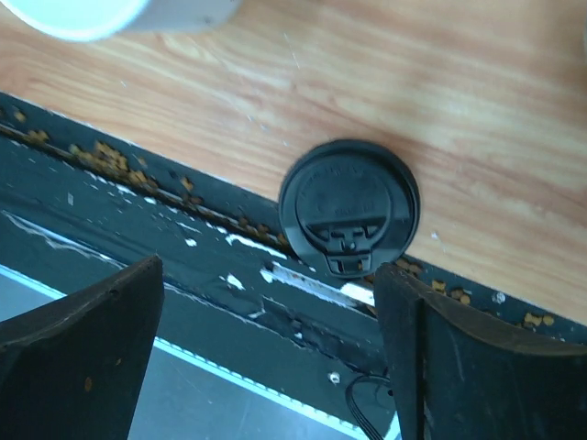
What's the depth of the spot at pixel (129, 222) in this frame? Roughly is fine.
300mm
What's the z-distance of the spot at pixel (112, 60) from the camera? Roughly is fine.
259mm
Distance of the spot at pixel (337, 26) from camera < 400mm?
yes
